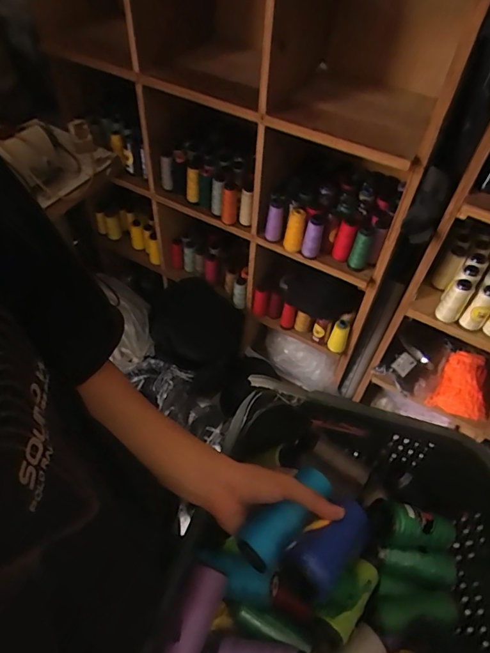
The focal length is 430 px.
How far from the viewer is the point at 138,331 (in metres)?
1.456

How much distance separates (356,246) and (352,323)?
0.882 ft

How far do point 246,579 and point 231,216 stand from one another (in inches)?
33.88

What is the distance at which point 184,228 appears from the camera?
1.384m

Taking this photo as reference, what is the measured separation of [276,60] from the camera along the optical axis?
815 mm

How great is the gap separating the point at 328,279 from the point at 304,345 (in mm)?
347

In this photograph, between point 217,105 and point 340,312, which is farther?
point 340,312

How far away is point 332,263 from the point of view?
110.1 centimetres

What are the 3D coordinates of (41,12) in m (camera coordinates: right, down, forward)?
(-0.513, -0.795, 1.085)

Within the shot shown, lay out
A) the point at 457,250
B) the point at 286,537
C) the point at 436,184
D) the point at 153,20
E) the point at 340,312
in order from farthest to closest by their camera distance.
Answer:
the point at 340,312, the point at 457,250, the point at 153,20, the point at 436,184, the point at 286,537

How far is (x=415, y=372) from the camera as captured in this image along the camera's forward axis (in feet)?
4.244

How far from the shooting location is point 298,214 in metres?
1.036

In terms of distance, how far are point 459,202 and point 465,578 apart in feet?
2.074

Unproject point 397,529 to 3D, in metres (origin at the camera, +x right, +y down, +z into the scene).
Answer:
(0.207, 0.275, 0.581)

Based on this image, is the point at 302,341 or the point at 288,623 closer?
the point at 288,623

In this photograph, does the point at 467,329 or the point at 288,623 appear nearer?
the point at 288,623

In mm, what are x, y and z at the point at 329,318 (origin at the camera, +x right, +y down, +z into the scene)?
(240, -23, 1225)

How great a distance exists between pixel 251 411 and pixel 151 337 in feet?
2.696

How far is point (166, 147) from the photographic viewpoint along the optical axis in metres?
1.155

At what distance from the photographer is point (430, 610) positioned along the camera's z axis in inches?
22.32

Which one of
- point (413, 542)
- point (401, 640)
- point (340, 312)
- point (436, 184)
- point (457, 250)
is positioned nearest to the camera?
point (401, 640)

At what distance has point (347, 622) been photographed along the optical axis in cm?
53.0

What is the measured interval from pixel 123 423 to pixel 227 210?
32.13 inches
